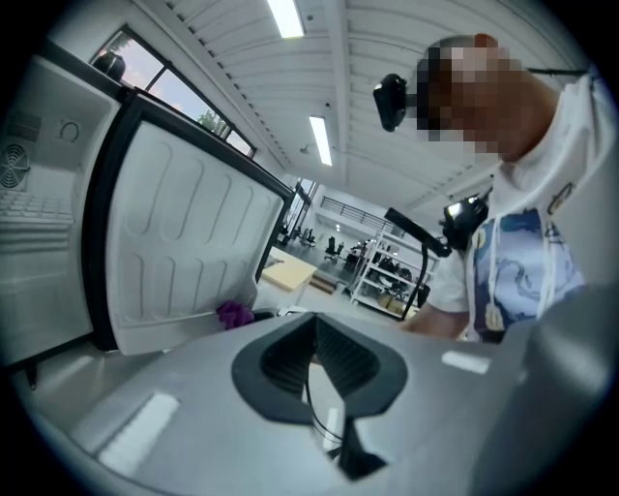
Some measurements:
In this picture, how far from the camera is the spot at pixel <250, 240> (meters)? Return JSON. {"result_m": 0.316}
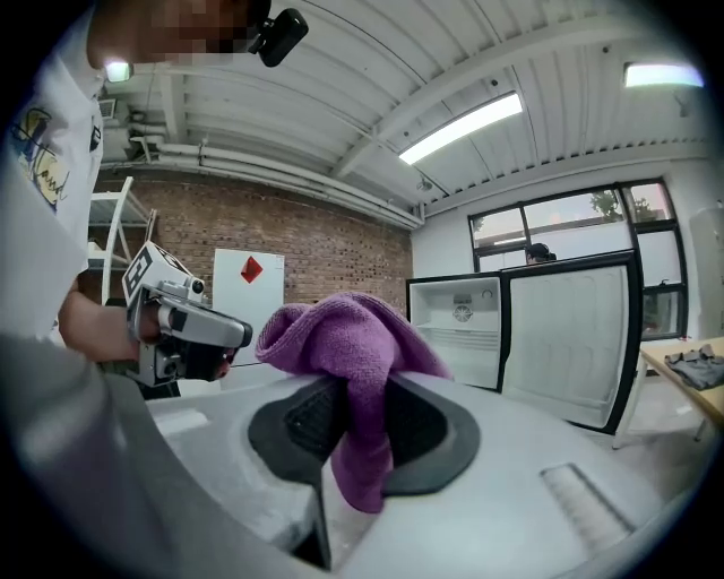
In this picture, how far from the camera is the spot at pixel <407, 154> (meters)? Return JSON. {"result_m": 1.355}
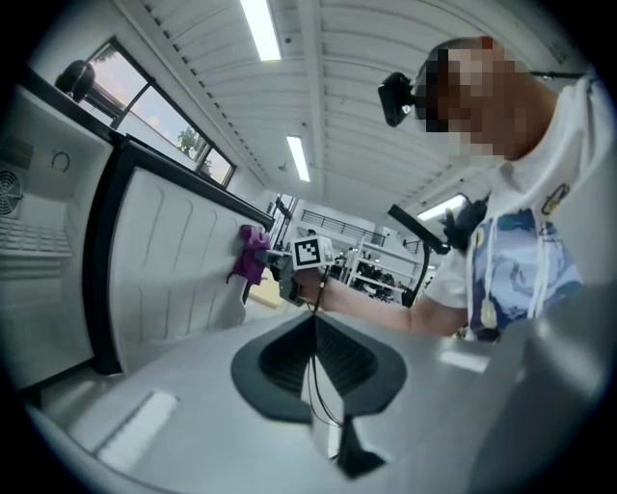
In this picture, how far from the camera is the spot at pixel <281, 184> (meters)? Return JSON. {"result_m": 3.945}
